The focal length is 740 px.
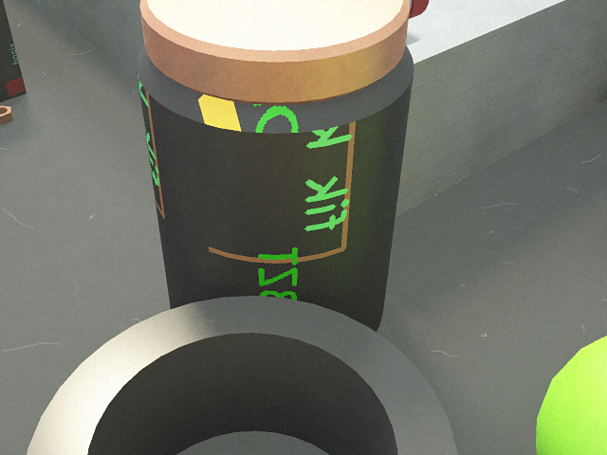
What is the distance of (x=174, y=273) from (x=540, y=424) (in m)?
0.12

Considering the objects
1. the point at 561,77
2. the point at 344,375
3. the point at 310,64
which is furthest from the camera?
the point at 561,77

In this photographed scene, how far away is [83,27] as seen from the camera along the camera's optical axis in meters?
0.45

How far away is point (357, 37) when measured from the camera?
0.18 meters

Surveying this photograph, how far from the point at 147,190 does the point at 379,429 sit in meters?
0.18

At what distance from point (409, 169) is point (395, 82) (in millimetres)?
116

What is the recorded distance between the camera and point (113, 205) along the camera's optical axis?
0.33 meters

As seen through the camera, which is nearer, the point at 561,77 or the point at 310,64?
the point at 310,64

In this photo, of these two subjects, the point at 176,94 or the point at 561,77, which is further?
the point at 561,77

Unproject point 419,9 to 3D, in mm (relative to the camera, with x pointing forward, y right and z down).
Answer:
(437, 68, -128)

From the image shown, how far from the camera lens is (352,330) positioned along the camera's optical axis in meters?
0.21

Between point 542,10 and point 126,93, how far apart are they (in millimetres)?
217

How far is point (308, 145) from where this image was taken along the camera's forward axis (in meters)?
0.19

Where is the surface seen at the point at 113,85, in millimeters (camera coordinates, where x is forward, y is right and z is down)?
(410, -105, -78)

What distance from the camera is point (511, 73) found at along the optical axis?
0.33 meters

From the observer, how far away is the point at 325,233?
21.1 cm

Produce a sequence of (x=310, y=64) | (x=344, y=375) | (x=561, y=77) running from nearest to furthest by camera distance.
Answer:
(x=310, y=64) → (x=344, y=375) → (x=561, y=77)

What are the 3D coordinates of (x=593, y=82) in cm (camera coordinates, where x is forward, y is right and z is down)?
(38.7, 15.1, -7.5)

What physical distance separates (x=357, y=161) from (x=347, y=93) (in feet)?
0.07

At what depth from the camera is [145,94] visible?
20.2 cm

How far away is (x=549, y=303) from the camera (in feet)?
0.95

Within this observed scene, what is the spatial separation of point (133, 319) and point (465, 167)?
0.545 feet
